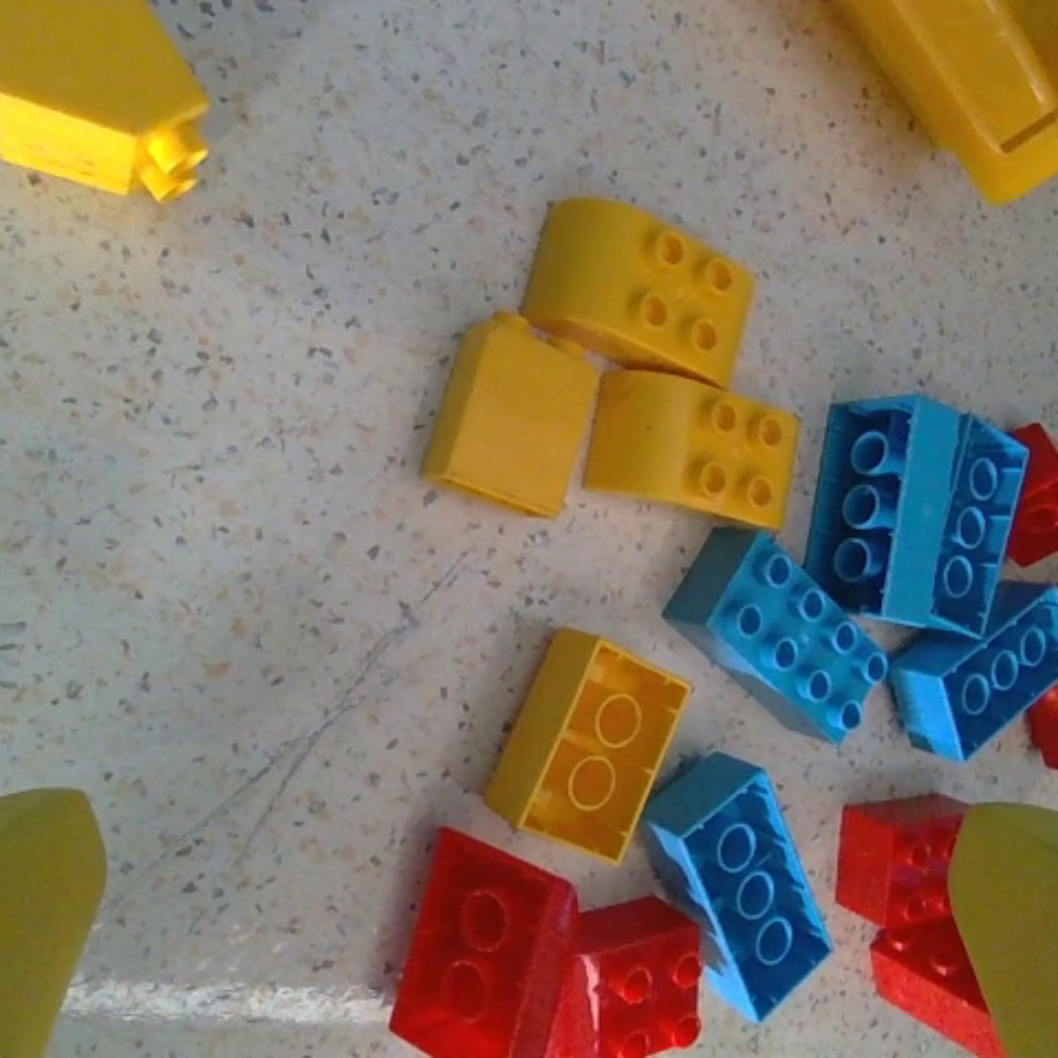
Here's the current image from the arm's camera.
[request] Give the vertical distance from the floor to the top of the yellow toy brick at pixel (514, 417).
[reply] It reaches 1.6 cm.
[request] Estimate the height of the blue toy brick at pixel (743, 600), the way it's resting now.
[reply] Its top is 2.4 cm up.
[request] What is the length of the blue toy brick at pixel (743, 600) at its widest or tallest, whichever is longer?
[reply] Looks like 6.3 cm.
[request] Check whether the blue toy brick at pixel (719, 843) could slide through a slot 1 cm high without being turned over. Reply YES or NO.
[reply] NO.
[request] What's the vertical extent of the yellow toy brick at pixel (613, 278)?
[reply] It's 2.3 cm tall.
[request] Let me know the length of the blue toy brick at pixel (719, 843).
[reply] I'd guess 6.8 cm.
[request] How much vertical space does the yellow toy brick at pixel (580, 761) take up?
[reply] It's 2.3 cm tall.
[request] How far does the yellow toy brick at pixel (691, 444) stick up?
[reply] It's 2.2 cm tall.
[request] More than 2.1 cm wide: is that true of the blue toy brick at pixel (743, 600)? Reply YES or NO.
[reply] YES.
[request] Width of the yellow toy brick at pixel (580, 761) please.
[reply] It's about 3.6 cm across.
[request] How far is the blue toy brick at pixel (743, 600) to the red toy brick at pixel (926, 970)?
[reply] Roughly 14.2 cm in a straight line.
